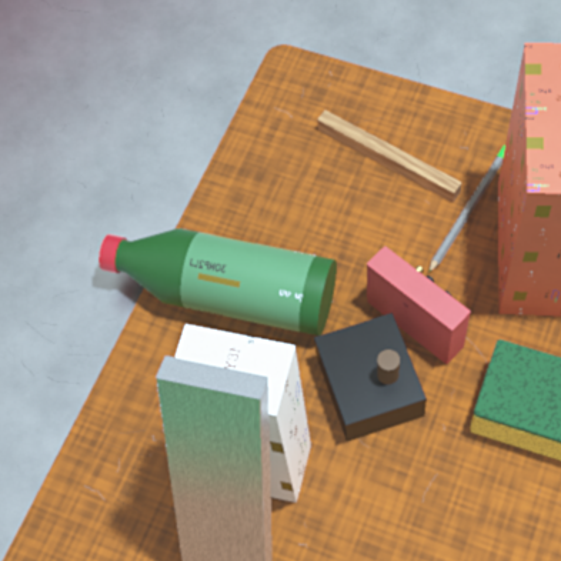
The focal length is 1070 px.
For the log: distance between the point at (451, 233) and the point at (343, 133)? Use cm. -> about 13.2 centimeters
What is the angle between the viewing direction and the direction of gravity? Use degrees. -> about 29°
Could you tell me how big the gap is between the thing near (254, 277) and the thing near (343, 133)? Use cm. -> about 11.8 centimeters
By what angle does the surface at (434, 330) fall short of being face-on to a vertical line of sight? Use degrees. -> about 90°
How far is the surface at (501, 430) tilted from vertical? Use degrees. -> about 1°
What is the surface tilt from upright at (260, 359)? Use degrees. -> about 90°
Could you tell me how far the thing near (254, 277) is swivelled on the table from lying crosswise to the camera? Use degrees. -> about 15°
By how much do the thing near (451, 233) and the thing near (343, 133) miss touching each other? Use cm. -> about 1.1 centimeters
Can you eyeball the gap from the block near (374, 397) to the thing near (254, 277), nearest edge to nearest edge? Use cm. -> about 0.6 centimeters
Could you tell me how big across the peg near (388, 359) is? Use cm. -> about 1.6 centimeters
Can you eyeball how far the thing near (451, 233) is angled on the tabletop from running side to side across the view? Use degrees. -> about 58°
